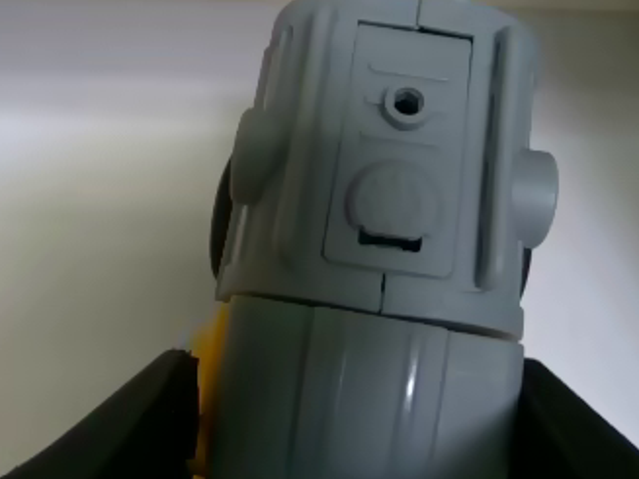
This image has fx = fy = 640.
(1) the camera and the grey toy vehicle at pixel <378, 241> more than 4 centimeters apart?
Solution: yes
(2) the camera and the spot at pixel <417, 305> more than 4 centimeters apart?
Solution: yes
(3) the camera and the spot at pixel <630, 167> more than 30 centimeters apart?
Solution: no
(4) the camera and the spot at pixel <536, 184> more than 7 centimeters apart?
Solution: yes
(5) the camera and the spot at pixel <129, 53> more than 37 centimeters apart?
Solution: no
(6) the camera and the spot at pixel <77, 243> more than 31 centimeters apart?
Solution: no
